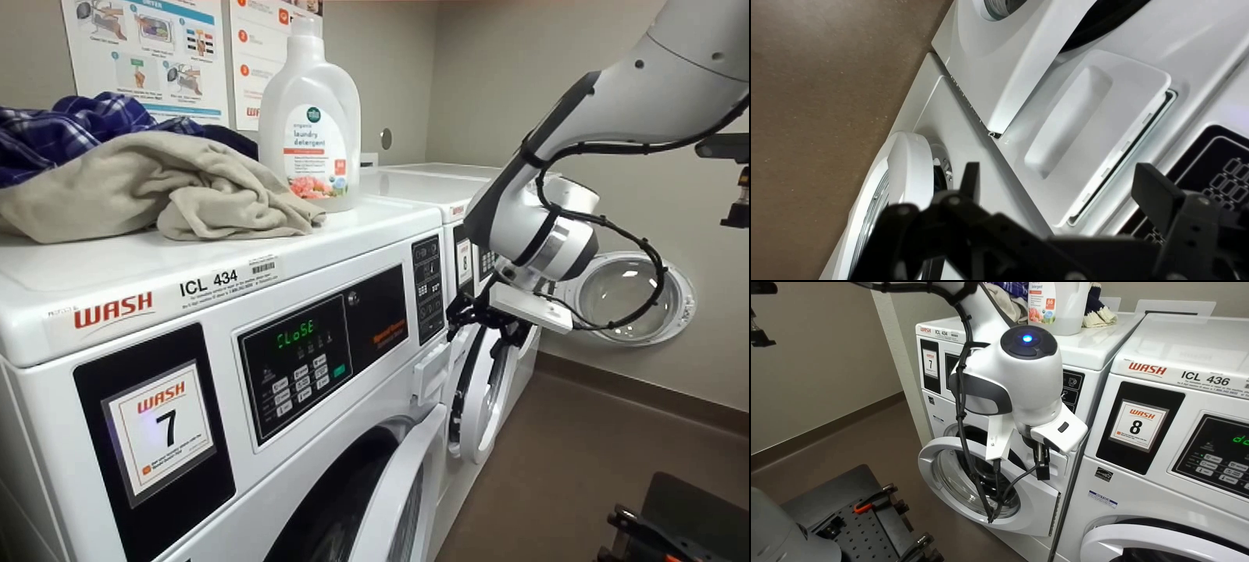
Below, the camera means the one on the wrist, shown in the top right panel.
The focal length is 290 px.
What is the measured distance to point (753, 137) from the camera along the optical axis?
0.778 m

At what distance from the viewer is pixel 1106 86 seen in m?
0.245

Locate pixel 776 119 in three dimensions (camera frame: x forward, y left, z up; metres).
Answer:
(0.775, 0.611, 0.059)

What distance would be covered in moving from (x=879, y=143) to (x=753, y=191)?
38.1 centimetres

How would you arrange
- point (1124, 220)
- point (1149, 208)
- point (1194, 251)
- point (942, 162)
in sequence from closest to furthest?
point (1194, 251)
point (1149, 208)
point (1124, 220)
point (942, 162)

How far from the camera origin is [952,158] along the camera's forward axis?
18.09 inches

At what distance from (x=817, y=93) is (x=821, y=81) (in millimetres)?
37

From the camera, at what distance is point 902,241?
0.301 ft

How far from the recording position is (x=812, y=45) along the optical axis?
0.722 meters

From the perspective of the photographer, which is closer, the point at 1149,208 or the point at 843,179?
the point at 1149,208

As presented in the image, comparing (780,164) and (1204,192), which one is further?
(780,164)

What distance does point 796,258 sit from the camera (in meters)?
1.008

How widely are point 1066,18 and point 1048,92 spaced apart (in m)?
0.087

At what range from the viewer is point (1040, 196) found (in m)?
0.259

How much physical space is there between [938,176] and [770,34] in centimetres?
58.2

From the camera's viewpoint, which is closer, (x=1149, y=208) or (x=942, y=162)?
(x=1149, y=208)

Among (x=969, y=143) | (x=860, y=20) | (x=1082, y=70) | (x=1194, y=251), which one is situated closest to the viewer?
(x=1194, y=251)

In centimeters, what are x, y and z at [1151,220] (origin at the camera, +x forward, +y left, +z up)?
(14.1, -7.4, -3.9)

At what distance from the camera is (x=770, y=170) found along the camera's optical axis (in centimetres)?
83.4

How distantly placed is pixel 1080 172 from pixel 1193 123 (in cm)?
8.5

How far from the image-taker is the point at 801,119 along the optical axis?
31.31 inches

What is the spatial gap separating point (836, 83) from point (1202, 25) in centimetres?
83.1

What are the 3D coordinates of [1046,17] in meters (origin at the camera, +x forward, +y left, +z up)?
(0.258, -0.040, 0.112)
